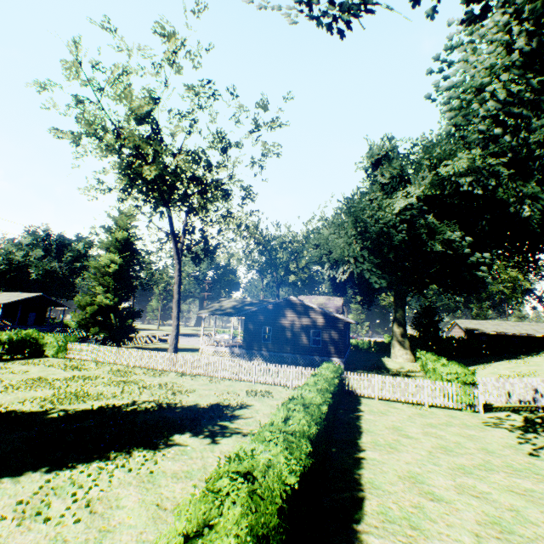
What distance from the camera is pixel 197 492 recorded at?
6.41 meters

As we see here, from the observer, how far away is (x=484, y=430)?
1164 centimetres

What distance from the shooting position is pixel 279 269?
49.2 meters

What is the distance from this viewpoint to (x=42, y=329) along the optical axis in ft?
160

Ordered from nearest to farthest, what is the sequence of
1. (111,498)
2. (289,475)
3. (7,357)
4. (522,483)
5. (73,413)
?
(289,475), (111,498), (522,483), (73,413), (7,357)

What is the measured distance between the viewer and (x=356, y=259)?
3167cm

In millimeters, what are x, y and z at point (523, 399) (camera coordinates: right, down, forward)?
(12517, 6333, 13555)

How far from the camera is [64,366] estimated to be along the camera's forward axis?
19625 mm

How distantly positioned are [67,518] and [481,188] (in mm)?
29724

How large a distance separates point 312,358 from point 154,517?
2173cm

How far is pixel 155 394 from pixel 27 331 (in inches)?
691

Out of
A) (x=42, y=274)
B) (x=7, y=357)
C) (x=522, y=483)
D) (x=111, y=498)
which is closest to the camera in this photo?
(x=111, y=498)

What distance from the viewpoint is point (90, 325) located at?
28.4 metres

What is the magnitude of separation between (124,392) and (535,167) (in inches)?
788

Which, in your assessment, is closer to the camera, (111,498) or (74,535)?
(74,535)

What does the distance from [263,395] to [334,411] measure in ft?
17.2

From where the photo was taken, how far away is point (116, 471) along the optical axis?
6988 mm

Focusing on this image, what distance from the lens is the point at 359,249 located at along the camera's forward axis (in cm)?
3238

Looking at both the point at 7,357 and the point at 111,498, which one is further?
the point at 7,357

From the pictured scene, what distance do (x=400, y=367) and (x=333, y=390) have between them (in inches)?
838

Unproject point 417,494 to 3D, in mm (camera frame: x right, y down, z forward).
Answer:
(3664, 5586, 6836)

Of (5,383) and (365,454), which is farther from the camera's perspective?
(5,383)

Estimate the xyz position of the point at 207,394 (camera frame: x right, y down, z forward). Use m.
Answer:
(-3.46, 6.61, 14.65)
